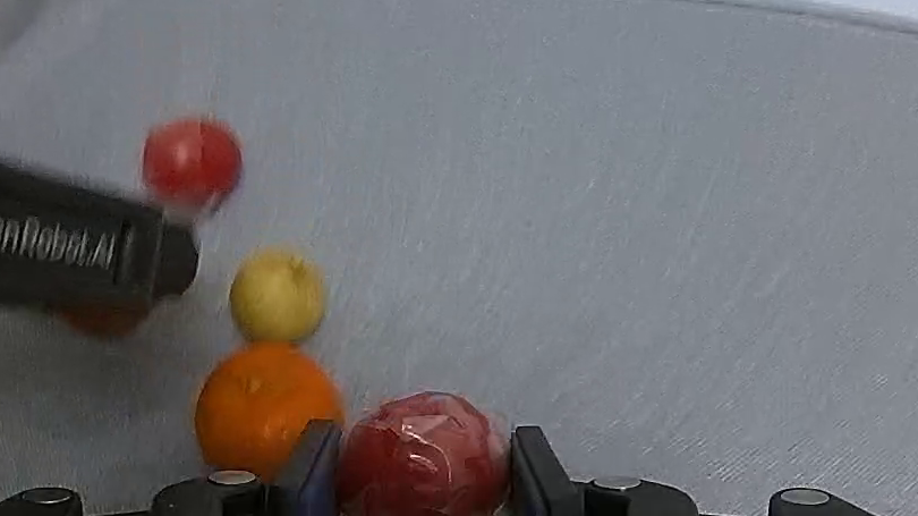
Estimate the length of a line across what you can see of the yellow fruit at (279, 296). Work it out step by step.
Real span ≈ 2.6 cm
Endpoints: (229, 294), (325, 298)
Span in the image = √((325 - 229)² + (298 - 294)²) = 96 px
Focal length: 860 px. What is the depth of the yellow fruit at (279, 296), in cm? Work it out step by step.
Distance from the camera = focal length × real span / span in the image = 860 × 2.6 / 96 = 23.3 cm
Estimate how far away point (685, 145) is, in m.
0.27
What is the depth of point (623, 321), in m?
0.23
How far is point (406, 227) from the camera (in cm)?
25.8
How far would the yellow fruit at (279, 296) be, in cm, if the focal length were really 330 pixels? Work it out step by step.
Distance from the camera = focal length × real span / span in the image = 330 × 2.6 / 96 = 8.9 cm
